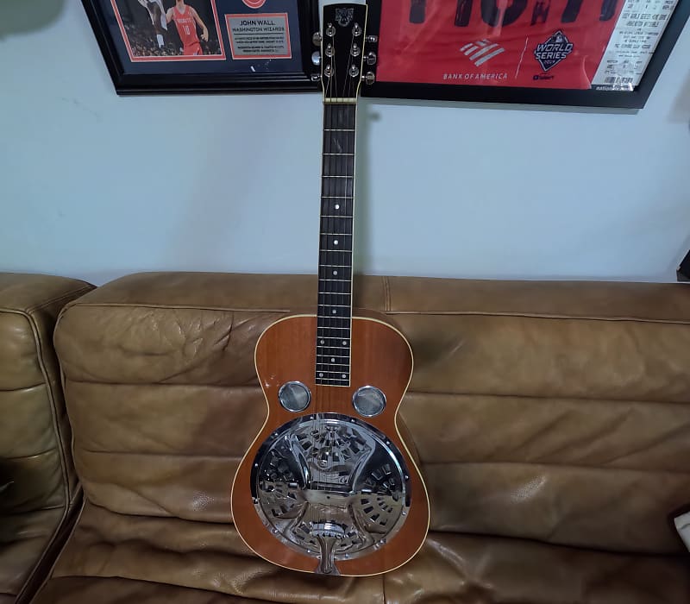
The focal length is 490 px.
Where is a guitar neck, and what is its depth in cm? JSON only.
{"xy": [336, 244], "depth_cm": 76.6}
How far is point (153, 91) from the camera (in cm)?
83.3
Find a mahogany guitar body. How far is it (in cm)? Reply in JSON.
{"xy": [345, 457], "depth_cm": 80.5}
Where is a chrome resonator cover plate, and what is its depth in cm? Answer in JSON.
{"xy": [330, 487], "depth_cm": 81.5}
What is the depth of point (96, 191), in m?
0.942
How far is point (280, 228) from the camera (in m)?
0.959
